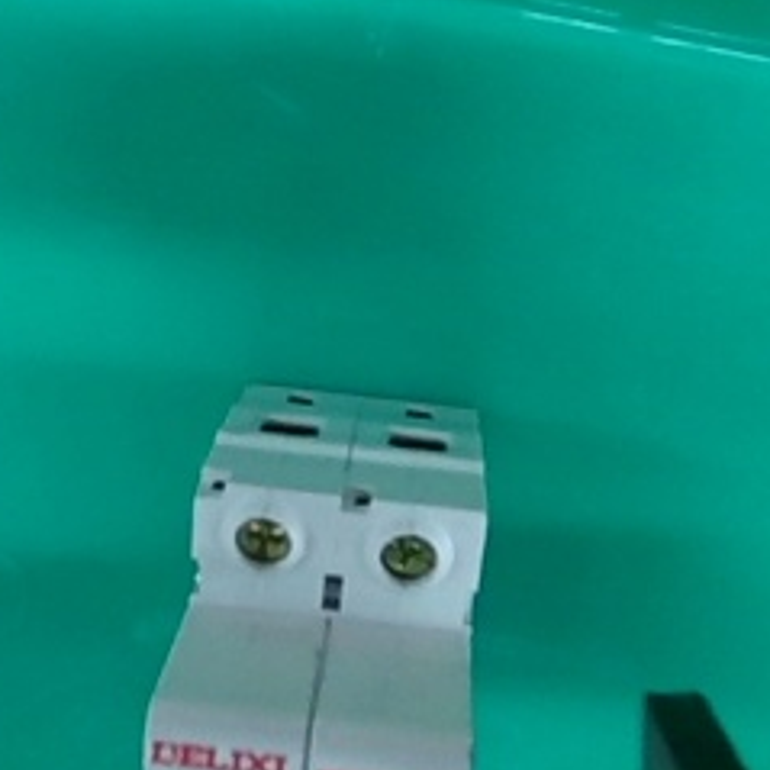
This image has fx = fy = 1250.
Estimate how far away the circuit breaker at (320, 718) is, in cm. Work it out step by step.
True size: about 3.4 cm
Edge pixels: (149, 708), (471, 727)
Size in the image = sqrt((471 - 149)^2 + (727 - 708)^2) = 323 px
Distance = focal length * true size / size in the image = 1250 * 3.4 / 323 = 13.2 cm
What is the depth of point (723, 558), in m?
0.194
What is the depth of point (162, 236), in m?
0.188
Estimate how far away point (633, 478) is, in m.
0.192
